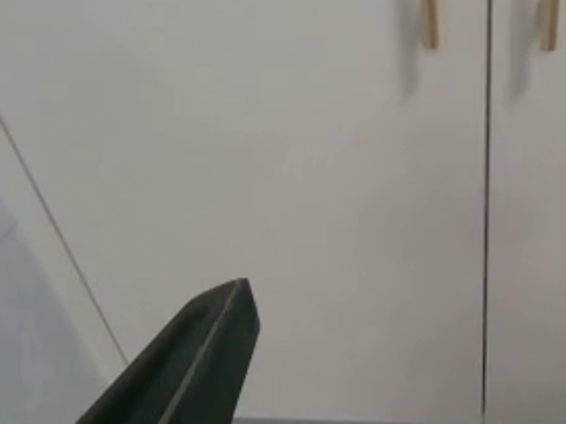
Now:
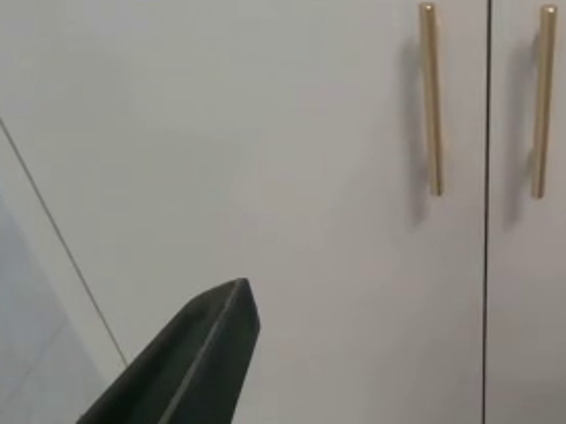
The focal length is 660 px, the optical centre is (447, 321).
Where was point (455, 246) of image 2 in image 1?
[451, 127]
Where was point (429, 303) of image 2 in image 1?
[422, 202]
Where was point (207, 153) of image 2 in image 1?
[166, 8]
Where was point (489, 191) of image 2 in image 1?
[491, 55]
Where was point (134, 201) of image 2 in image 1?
[85, 74]
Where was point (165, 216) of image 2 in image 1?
[120, 92]
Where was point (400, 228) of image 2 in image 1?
[389, 104]
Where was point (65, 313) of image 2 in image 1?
[14, 220]
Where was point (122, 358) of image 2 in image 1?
[81, 276]
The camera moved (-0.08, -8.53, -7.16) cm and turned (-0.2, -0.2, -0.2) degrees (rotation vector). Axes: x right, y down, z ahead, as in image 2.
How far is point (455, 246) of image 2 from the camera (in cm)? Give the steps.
Same point in image 1: (451, 127)
Lens distortion: small
Without the rotation = (451, 127) rotated by (0.2, 0.2, 0.2) degrees = (454, 125)
Shift in y = 125 - 246 = -121 px
Pixels from centre = 125 - 321 = -196 px
Depth = (focal length · move down - pixels from centre · move ahead) / shift = (660 · (-8.53) - (-196) · (-7.16)) / (-121) = (-5629.8 - 1403.36) / (-121) = -7033.16 / (-121) = 58.1 cm
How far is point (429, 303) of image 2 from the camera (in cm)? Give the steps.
Same point in image 1: (422, 202)
Lens distortion: small
Without the rotation = (422, 202) rotated by (0.2, 0.2, 0.2) degrees = (425, 200)
Shift in y = 200 - 303 = -103 px
Pixels from centre = 200 - 321 = -121 px
Depth = (focal length · move down - pixels from centre · move ahead) / shift = (660 · (-8.53) - (-121) · (-7.16)) / (-103) = (-5629.8 - 866.36) / (-103) = -6496.16 / (-103) = 63.1 cm
